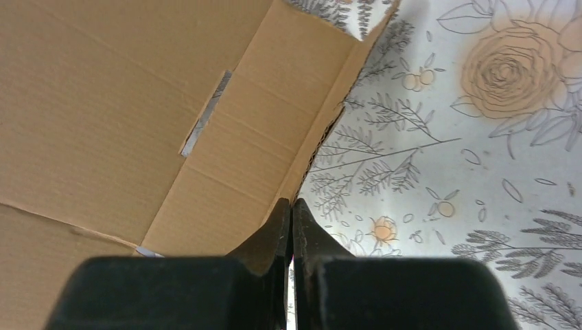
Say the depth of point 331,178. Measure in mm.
~234 mm

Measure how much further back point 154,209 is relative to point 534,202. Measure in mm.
~35 mm

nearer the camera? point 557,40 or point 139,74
point 557,40

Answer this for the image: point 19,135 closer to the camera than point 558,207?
no

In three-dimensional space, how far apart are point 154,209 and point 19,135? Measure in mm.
~77 mm

